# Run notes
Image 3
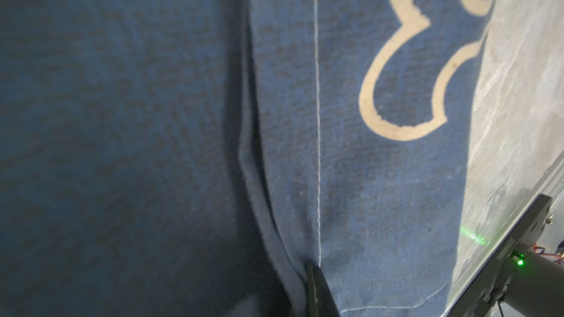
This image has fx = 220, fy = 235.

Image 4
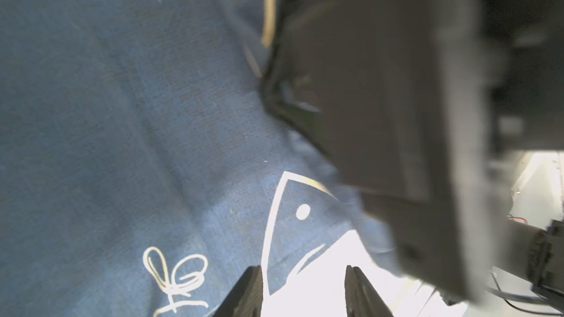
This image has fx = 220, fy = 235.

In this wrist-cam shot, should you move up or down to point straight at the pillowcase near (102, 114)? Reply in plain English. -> It's up.
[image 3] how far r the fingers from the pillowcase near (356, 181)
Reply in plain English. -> Close to 0.043 m.
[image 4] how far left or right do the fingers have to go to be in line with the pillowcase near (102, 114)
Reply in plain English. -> Approximately 0.108 m to the left.
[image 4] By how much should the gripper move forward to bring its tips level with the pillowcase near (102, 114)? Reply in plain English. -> 0.047 m or so.
